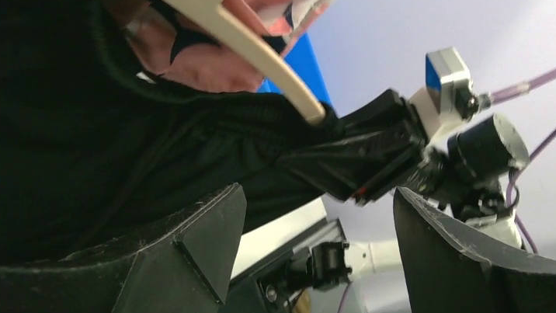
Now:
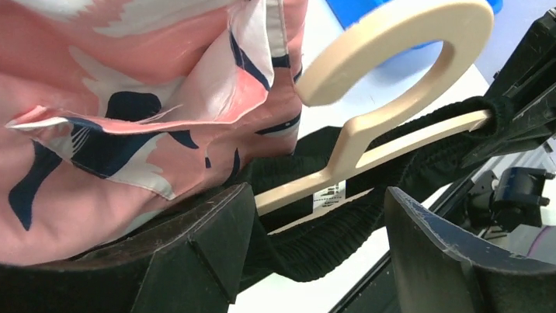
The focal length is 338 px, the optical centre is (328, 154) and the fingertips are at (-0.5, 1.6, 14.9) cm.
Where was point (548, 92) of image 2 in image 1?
[371, 135]
